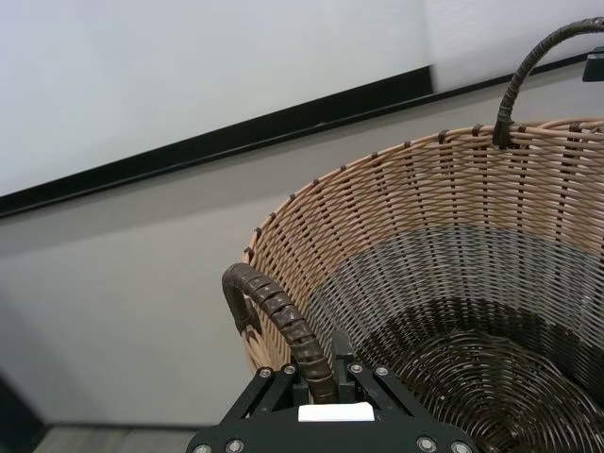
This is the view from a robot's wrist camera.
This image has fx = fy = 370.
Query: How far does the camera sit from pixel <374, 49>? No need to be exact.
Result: 0.52 m.
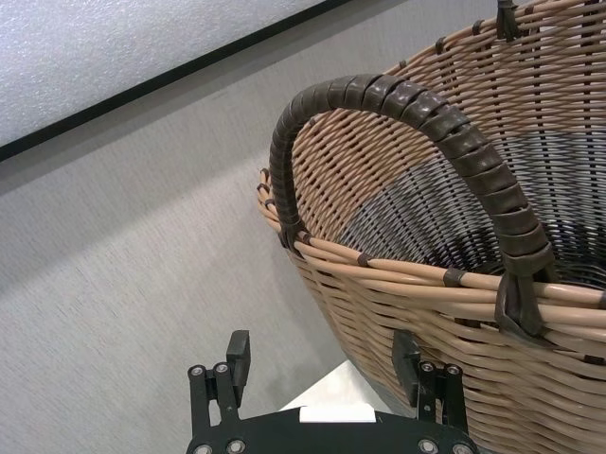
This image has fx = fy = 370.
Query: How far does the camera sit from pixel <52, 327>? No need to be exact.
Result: 0.43 m.
